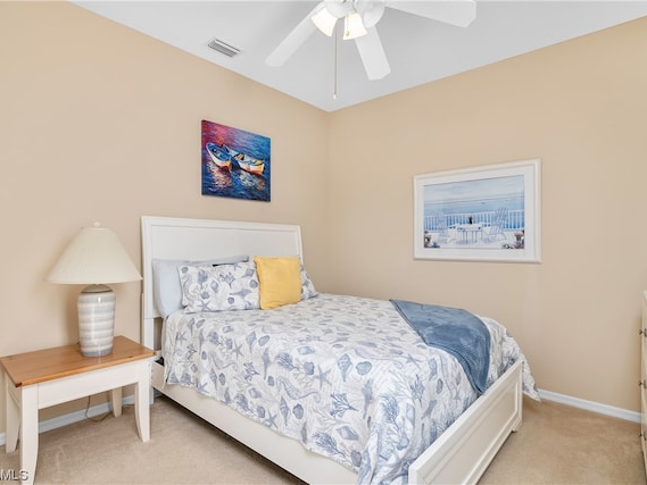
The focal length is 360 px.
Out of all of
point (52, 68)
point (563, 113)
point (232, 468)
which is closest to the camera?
point (232, 468)

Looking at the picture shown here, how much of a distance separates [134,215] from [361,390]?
6.86 feet

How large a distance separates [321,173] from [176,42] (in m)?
1.95

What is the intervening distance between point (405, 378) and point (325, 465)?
1.72 ft

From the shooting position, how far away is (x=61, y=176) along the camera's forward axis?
89.7 inches

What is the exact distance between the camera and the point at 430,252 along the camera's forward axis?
340 cm

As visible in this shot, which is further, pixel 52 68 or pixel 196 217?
pixel 196 217

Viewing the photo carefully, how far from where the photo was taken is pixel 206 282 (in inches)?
99.7

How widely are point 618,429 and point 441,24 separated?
2.92 m

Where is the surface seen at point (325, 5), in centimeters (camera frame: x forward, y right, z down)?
(187, 1, -123)

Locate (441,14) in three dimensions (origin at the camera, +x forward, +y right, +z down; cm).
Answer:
(187, 60, -117)

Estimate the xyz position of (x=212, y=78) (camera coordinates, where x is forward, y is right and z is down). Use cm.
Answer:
(307, -95, -139)

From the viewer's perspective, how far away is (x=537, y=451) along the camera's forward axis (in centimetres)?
209

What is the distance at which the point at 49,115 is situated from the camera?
7.30ft

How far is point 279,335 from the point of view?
1882 millimetres

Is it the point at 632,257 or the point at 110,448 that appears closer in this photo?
the point at 110,448

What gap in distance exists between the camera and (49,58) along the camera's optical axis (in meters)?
2.22

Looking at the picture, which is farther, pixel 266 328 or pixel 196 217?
pixel 196 217

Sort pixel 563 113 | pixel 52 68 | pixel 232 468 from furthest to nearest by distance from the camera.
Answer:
pixel 563 113, pixel 52 68, pixel 232 468

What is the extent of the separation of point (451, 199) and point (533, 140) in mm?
758

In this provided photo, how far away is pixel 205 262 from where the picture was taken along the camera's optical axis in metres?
2.80

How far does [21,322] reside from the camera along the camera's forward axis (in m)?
2.12

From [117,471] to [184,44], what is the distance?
287cm
